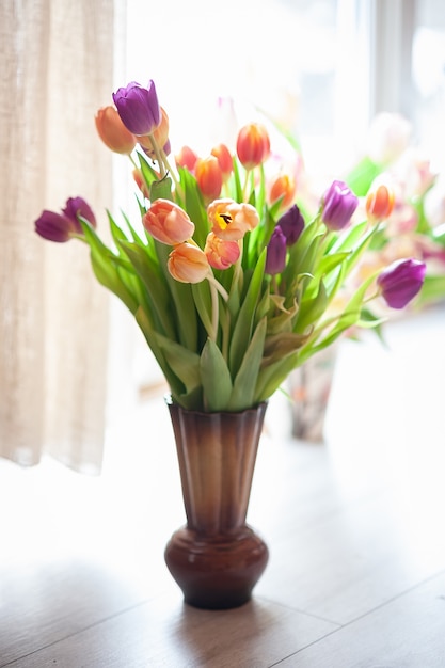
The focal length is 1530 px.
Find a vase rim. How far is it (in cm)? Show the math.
Pixel: (203, 412)
Endpoints: (167, 404), (265, 409)
Size in pixels = √((265 - 167)² + (409 - 404)²) = 98 px
Real size ≈ 10.6 cm
Distance = focal length × real size / size in pixels = 1530 × 10.6 / 98 = 165.5 cm
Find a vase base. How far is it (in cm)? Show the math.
Pixel: (217, 567)
Endpoints: (167, 565), (265, 567)
Size in pixels = √((265 - 167)² + (567 - 565)²) = 98 px
Real size ≈ 10.5 cm
Distance = focal length × real size / size in pixels = 1530 × 10.5 / 98 = 163.9 cm
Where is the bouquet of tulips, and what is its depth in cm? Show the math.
Pixel: (231, 257)
Endpoints: (96, 126), (375, 324)
Size in pixels = √((375 - 96)² + (324 - 126)²) = 342 px
Real size ≈ 35.7 cm
Distance = focal length × real size / size in pixels = 1530 × 35.7 / 342 = 159.7 cm
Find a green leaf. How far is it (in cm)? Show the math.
Pixel: (247, 317)
Endpoints: (232, 372), (265, 249)
Size in pixels = √((265 - 232)² + (372 - 249)²) = 127 px
Real size ≈ 13.3 cm
Distance = focal length × real size / size in pixels = 1530 × 13.3 / 127 = 160.2 cm
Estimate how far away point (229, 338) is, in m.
1.610
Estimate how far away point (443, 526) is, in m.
1.912
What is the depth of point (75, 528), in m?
1.899
